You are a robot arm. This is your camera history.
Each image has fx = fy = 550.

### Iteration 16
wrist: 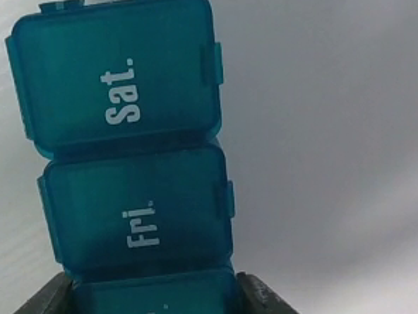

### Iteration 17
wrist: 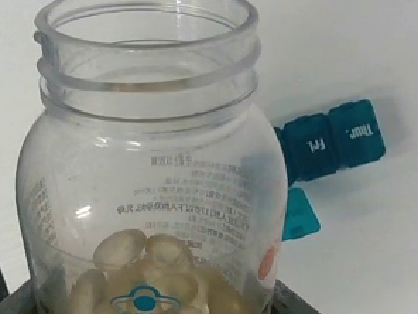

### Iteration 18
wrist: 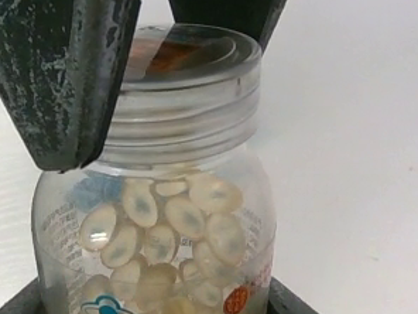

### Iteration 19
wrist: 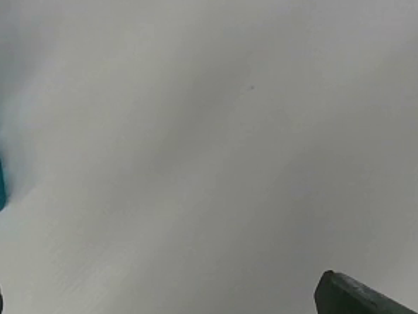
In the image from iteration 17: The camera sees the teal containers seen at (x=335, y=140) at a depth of 36.3 cm.
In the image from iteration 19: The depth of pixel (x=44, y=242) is 32.0 cm.
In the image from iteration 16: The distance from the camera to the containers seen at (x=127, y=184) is 11.6 cm.
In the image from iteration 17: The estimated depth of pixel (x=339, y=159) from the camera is 36.1 cm.
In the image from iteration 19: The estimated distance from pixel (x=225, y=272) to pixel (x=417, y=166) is 11.9 cm.
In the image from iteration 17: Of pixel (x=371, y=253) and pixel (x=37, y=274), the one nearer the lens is pixel (x=37, y=274).
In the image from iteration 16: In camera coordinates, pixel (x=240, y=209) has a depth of 14.2 cm.
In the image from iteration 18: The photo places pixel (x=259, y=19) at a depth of 11.1 cm.
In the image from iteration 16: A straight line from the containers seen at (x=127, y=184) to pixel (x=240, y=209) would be 3.7 cm long.
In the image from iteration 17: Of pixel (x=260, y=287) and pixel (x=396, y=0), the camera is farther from pixel (x=396, y=0).
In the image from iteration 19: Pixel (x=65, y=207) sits 32.3 cm from the camera.
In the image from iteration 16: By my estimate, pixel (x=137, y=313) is 12.5 cm from the camera.
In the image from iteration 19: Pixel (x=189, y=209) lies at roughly 31.7 cm from the camera.
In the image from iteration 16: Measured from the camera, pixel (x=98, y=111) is 11.1 cm away.
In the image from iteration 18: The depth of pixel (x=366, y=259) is 43.0 cm.
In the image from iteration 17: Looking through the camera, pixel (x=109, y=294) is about 9.4 cm away.
